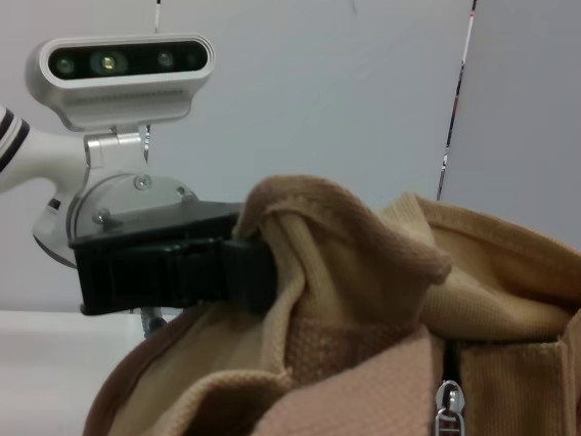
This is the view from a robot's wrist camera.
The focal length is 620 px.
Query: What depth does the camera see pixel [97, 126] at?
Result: The depth of pixel [97, 126] is 32.8 cm.
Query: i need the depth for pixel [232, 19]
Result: Pixel [232, 19] appears at a camera distance of 74.0 cm.
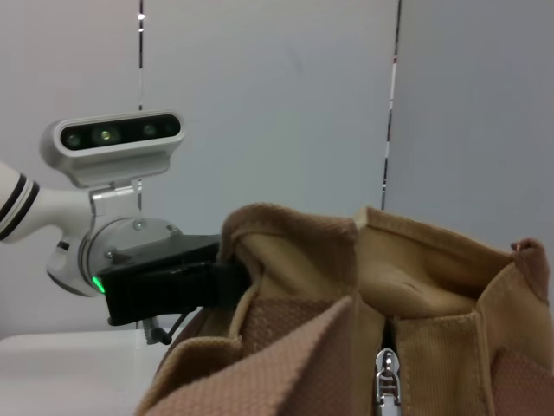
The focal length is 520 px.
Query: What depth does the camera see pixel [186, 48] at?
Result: The depth of pixel [186, 48] is 76.4 cm.
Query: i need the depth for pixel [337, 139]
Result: Pixel [337, 139] appears at a camera distance of 84.3 cm.
